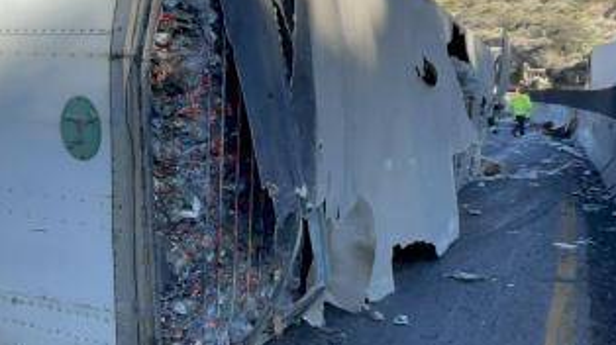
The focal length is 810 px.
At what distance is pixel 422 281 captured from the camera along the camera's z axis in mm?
7790

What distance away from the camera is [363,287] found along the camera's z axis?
6.32 meters

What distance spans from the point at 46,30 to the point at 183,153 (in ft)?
3.25

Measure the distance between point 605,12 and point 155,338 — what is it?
53182 millimetres

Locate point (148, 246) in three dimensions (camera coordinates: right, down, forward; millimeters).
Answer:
(-810, 371, 3995)

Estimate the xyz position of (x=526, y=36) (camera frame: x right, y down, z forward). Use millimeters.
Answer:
(13365, -8610, 53906)

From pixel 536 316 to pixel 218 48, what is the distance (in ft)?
11.8

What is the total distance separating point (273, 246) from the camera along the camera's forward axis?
5253mm

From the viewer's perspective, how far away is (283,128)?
4892 millimetres

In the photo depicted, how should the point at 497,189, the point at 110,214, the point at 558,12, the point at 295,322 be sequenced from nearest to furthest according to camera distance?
the point at 110,214 → the point at 295,322 → the point at 497,189 → the point at 558,12

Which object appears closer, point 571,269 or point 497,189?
point 571,269

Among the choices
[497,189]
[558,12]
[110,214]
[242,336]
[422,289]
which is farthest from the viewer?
[558,12]

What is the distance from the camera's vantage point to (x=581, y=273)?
8.37 meters

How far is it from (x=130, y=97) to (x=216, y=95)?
0.90m

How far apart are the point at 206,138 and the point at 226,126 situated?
10.3 inches

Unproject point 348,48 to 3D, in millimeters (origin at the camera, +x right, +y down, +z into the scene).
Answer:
(280, -954, 6304)

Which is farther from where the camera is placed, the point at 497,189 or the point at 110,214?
the point at 497,189

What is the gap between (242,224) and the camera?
16.5ft

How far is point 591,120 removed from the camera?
2427cm

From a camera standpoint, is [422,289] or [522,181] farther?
[522,181]

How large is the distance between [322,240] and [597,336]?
2.16m

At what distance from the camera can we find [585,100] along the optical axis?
95.5 feet

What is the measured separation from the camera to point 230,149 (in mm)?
4869
